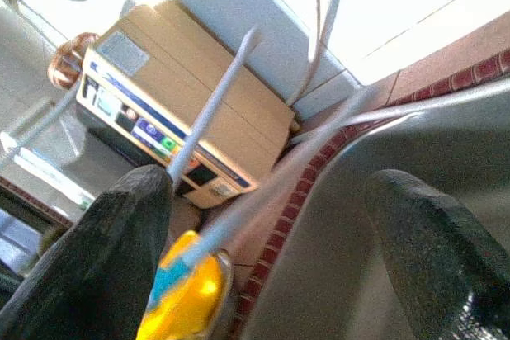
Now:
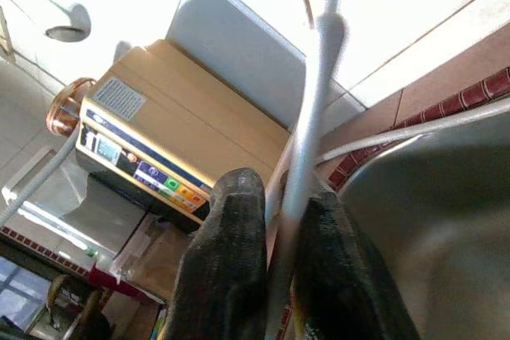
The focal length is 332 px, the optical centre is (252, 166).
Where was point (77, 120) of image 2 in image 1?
[79, 74]
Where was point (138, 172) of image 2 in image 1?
[136, 129]
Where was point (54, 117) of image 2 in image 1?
[56, 68]
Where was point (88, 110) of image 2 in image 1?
[92, 62]
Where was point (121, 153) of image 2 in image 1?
[121, 109]
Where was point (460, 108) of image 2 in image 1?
[448, 90]
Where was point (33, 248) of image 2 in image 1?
[26, 200]
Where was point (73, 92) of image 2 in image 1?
[77, 45]
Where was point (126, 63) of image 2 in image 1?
[132, 19]
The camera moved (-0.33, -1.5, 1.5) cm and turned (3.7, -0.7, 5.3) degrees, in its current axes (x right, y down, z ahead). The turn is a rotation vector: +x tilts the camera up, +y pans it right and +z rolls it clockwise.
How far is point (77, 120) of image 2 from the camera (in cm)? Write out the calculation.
Same point in image 1: (79, 74)
Lens distortion: small
With the camera's turn undone = (79, 74) rotated by (-3.7, 0.7, -5.3) degrees = (80, 113)
Parallax in y = 113 - 120 = -7 px, too small to triangulate
Depth ≈ 53.9 cm
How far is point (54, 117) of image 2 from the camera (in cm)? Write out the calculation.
Same point in image 1: (56, 68)
Lens distortion: small
With the camera's turn undone = (56, 68) rotated by (-3.7, 0.7, -5.3) degrees = (57, 109)
Parallax in y = 109 - 117 = -8 px, too small to triangulate
Depth ≈ 54.1 cm
